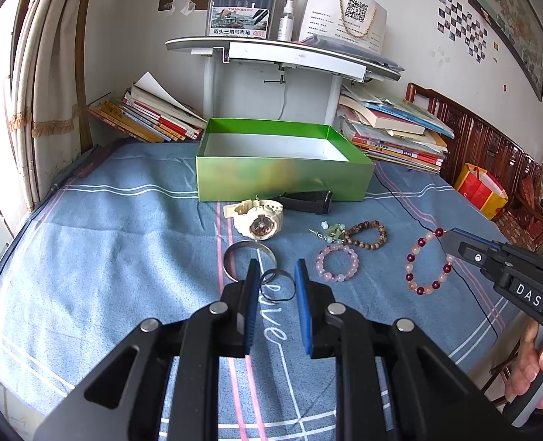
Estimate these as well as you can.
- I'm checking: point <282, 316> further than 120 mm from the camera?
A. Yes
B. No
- A.
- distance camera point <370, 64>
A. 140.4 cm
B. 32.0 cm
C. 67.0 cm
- B.
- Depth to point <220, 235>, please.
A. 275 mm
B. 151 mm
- A.
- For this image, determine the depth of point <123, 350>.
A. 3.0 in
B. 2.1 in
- B.
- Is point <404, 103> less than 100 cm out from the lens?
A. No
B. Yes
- B.
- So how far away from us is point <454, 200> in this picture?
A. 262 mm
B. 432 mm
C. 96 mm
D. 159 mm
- B.
